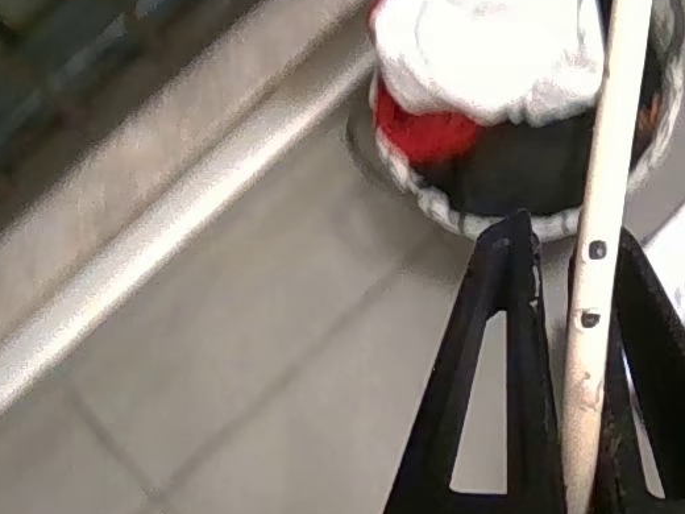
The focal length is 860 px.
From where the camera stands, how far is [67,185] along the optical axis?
1.174 m

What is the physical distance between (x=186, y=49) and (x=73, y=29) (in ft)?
0.497

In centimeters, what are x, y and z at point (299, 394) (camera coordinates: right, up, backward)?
(-6.2, -21.2, -134.2)

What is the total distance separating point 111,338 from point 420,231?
0.517m

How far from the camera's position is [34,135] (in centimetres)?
111.7

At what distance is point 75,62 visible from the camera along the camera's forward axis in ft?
3.499

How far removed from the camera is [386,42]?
94.6cm

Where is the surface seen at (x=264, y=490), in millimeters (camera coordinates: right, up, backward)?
(-115, -356, -1328)

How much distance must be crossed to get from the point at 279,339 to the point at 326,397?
4.60 inches

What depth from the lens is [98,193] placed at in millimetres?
1166

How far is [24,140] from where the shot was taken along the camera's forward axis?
1.114 m

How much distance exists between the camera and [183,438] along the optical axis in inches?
53.95

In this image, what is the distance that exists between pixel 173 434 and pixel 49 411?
20.4 cm

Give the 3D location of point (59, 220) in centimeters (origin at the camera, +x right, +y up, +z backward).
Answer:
(-35.6, 4.6, -116.9)

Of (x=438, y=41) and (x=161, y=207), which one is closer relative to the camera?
(x=438, y=41)

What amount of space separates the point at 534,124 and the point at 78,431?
86.6 cm

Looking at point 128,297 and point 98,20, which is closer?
point 98,20

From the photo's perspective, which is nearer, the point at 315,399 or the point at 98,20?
the point at 98,20

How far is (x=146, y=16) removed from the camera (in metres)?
1.086

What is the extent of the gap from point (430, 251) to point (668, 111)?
1.572 ft

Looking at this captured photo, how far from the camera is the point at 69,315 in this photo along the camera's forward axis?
1331 millimetres
